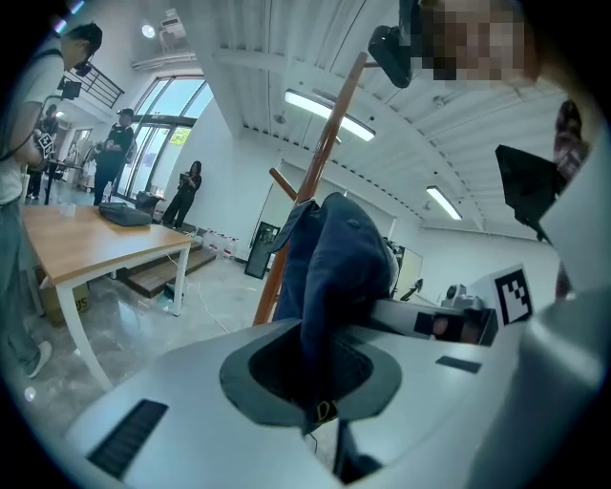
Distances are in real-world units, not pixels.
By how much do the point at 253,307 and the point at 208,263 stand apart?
144.5 centimetres

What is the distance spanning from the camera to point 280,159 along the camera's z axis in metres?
3.012

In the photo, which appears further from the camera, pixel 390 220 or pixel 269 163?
pixel 390 220

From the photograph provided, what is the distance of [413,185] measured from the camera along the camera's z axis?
8.434 feet

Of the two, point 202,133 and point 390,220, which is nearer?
point 202,133

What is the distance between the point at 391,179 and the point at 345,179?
3.612 ft

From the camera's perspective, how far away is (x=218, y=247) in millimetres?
2891

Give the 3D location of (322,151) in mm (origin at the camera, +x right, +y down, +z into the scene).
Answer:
(35, -199, 266)

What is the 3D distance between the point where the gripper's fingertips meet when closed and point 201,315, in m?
1.704

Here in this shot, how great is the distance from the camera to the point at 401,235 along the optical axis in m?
3.866

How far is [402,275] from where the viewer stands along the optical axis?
3.470 metres

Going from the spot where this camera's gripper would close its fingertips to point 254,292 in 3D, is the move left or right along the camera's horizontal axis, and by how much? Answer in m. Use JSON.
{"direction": "left", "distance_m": 0.833}

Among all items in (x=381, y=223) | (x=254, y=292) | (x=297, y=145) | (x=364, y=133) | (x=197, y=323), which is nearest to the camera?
(x=197, y=323)

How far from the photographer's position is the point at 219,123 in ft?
8.285

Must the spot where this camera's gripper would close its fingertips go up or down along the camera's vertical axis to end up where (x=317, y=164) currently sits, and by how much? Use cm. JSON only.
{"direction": "up", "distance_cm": 22.0}

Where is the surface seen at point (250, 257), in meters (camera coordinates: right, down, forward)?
(-1.072, 0.202, 2.718)

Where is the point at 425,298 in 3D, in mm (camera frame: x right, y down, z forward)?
(3183, 1367, 3062)

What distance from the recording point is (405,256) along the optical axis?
11.397ft

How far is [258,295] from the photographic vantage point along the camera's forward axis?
7.100ft

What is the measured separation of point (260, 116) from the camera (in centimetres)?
217.3

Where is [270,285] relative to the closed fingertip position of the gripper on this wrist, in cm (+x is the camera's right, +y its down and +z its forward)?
(-8.1, 2.6, 18.3)

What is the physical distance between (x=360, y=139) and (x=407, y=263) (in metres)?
3.283

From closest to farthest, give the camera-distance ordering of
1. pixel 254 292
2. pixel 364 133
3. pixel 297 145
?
pixel 364 133, pixel 254 292, pixel 297 145

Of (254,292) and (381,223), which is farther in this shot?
(381,223)

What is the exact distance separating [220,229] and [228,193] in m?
0.845

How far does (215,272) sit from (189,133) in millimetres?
3506

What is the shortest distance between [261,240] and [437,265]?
4522 millimetres
